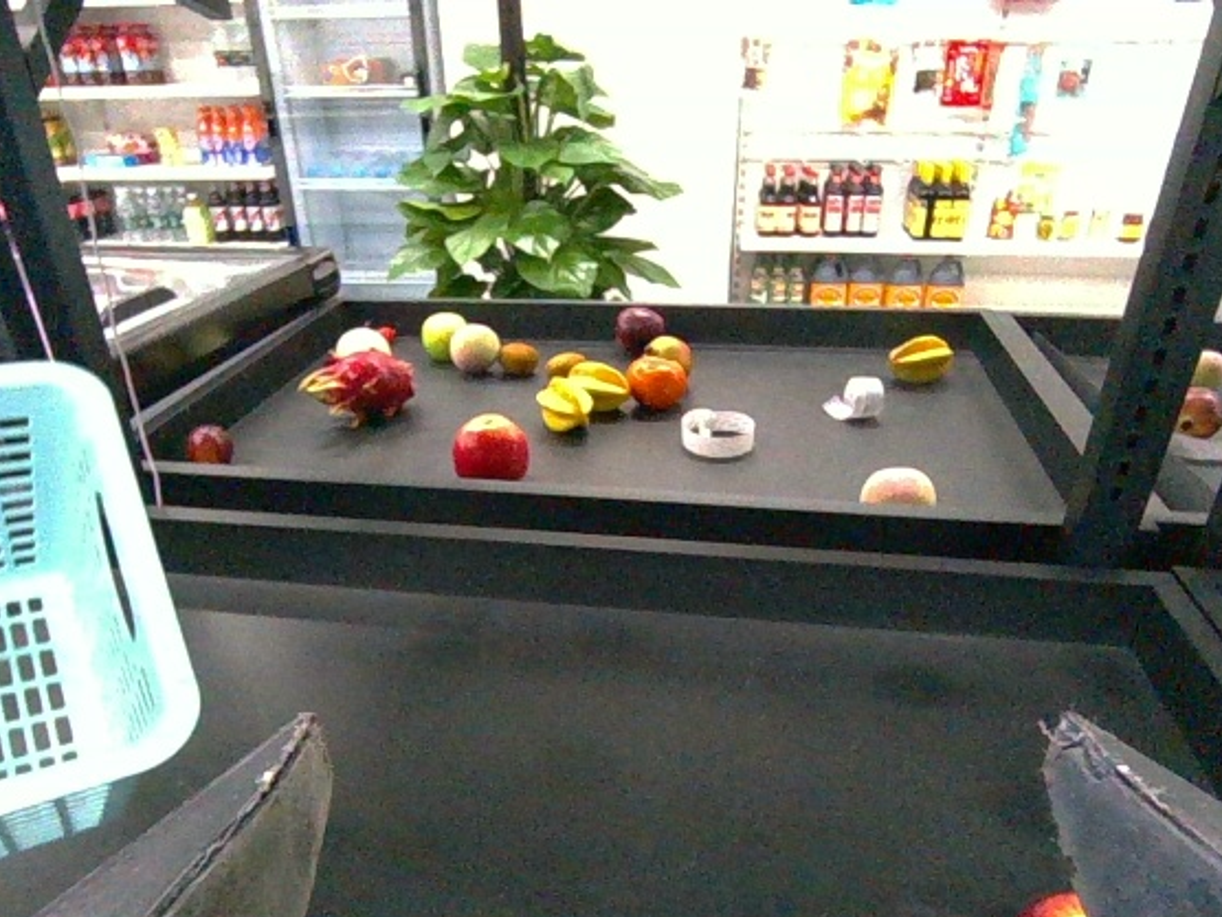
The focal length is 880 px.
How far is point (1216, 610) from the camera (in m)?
0.736
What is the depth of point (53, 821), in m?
0.477
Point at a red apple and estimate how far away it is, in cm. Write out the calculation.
Location: (491, 445)
Edges: (453, 446), (528, 446)
Apparent span = 528 − 453 = 75 px
True span ≈ 9.2 cm
Distance from the camera = focal length × true span ÷ apparent span = 880 × 9.2 ÷ 75 = 107.9 cm
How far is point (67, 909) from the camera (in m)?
0.070
